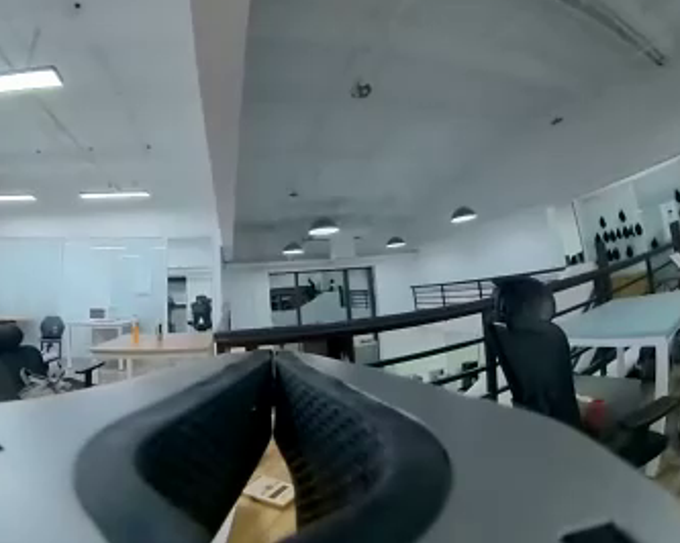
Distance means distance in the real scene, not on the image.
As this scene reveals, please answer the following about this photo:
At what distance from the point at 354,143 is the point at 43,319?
618.9 centimetres

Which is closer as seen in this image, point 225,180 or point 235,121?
point 235,121

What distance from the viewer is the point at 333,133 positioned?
4.418 metres

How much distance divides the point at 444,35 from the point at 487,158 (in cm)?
369.1

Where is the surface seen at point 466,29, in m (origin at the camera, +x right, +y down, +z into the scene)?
(1.460, -2.427, 2.572)

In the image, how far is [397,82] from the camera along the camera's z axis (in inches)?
132.97

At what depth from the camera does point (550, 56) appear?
10.003 feet

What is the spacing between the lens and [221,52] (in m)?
0.969

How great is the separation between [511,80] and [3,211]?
9225 mm

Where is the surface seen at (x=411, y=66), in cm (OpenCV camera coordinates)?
(92.7, -232.4, 309.3)

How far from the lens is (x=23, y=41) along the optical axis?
56.20 inches

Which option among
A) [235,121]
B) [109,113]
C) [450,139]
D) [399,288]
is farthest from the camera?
[399,288]

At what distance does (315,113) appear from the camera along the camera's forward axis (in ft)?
12.543

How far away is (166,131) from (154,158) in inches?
36.28

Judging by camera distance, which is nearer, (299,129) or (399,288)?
(299,129)

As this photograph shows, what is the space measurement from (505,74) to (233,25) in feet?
13.129

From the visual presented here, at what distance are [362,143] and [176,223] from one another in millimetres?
3776

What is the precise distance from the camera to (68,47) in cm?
174.3

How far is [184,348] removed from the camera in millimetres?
2347

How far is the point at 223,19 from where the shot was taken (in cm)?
80.7

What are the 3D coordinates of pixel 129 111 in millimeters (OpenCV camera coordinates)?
(-2687, -1991, 2996)

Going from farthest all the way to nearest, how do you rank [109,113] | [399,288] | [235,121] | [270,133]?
[399,288], [270,133], [109,113], [235,121]
